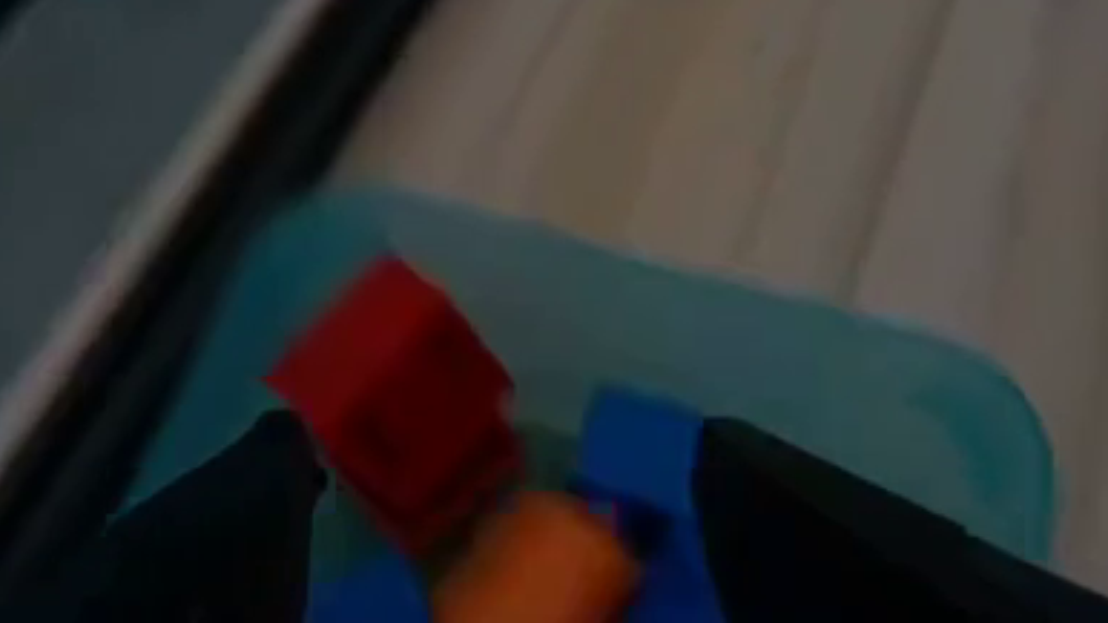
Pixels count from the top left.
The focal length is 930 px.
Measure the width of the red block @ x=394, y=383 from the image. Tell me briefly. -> About 3.2 cm, judging by the image.
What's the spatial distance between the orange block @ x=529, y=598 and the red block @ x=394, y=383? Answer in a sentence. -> It comes to 4.3 cm.
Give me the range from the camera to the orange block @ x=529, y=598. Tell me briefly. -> About 15.5 cm.
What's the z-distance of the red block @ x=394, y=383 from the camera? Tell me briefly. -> Somewhere near 14.8 cm.
